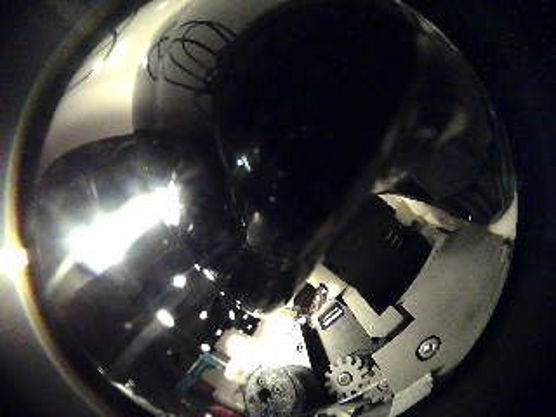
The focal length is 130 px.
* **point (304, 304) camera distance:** 1.97 m
